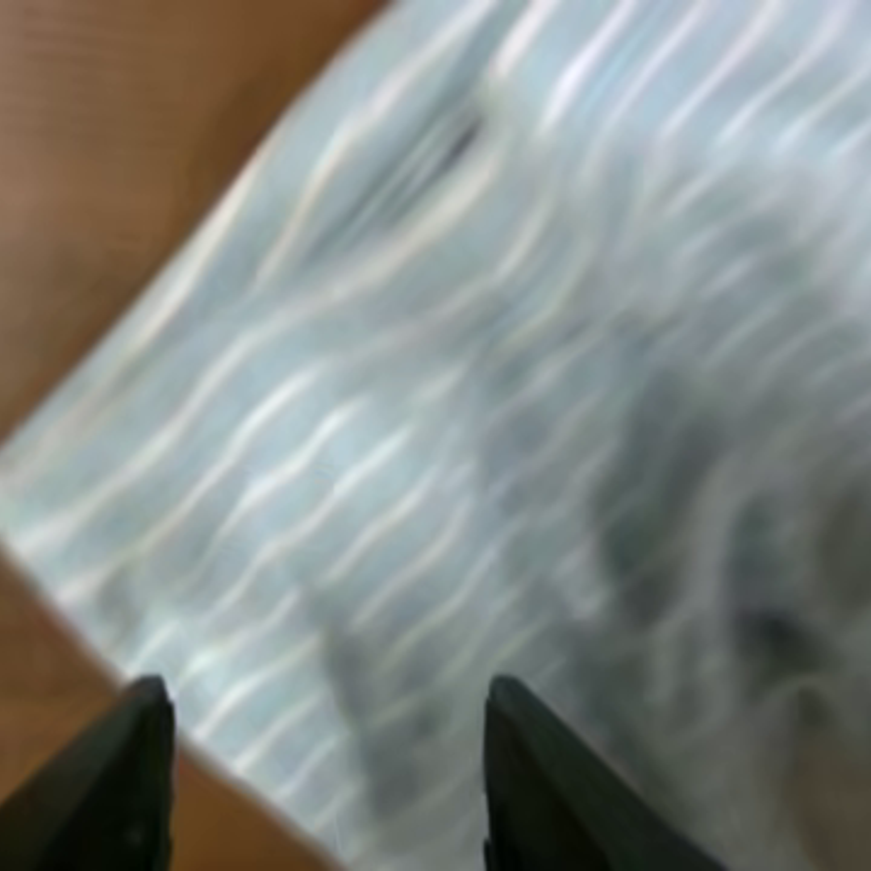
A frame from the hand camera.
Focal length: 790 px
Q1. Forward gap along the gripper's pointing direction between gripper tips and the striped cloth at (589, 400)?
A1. Roughly 62 mm

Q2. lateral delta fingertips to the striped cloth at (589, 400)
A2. Right 47 mm

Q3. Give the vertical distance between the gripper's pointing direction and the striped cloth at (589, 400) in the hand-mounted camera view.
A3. Up 15 mm

